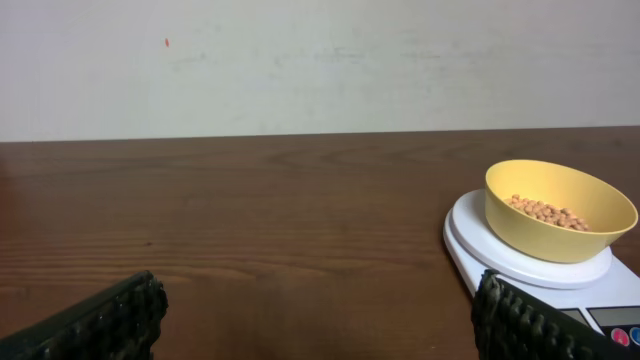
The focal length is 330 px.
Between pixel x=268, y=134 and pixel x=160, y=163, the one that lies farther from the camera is pixel x=268, y=134.
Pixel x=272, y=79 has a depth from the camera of 0.564 m.
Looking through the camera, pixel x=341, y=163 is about 0.509 m away.
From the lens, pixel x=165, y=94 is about 0.562 m away.
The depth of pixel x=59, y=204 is 0.405 m.
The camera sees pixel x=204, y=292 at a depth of 0.295 m.
